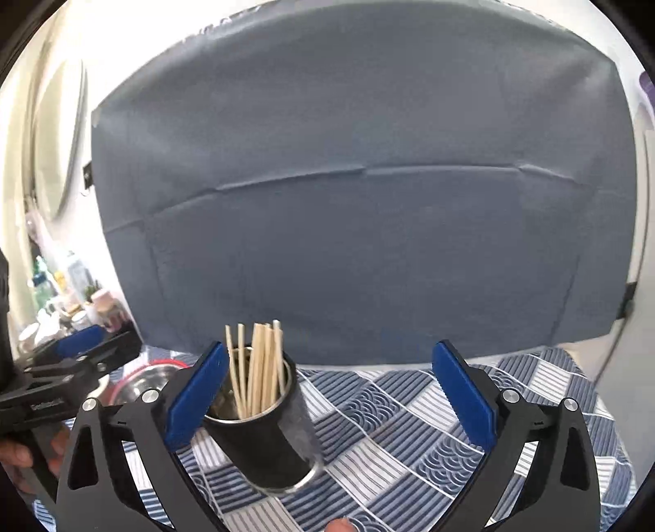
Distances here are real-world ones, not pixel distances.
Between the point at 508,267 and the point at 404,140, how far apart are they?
0.749ft

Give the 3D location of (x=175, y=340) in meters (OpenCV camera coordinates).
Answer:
(-0.341, 0.153, 0.481)

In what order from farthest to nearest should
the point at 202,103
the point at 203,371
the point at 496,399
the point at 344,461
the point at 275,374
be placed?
1. the point at 202,103
2. the point at 344,461
3. the point at 275,374
4. the point at 203,371
5. the point at 496,399

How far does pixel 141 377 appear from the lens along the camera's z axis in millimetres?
344

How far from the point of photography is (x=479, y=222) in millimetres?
281

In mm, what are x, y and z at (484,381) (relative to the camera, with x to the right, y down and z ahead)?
(59, 40, 74)

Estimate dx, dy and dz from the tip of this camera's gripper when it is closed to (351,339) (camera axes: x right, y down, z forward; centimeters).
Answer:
(3.8, 7.0, 26.0)

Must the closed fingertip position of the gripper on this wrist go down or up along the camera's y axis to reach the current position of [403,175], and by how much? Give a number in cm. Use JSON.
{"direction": "up", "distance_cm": 15.4}

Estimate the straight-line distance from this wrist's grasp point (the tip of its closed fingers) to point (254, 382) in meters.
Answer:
0.152

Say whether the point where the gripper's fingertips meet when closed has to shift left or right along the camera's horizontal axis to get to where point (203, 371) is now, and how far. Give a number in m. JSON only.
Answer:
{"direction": "left", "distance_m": 0.050}

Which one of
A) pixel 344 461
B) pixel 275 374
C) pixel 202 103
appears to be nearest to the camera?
pixel 275 374

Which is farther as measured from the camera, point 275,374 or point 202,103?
point 202,103

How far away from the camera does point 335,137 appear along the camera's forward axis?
0.906ft

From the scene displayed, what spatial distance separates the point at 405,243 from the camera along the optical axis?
31.2 centimetres

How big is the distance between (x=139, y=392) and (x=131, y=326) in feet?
0.853

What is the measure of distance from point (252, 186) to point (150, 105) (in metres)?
0.278

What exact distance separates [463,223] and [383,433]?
29.9 cm

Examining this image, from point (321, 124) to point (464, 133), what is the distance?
17.8 centimetres

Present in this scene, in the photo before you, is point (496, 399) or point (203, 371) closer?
point (496, 399)

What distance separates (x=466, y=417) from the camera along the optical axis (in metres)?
0.071

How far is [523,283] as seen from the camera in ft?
0.980

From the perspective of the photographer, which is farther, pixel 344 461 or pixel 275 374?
pixel 344 461

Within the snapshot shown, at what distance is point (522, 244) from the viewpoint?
0.277m

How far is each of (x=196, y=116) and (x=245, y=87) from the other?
8.9cm

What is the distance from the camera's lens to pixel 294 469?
0.669 feet

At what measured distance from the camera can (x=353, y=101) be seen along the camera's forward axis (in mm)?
254

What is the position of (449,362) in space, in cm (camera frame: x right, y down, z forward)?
(5.3, 3.9, 9.4)
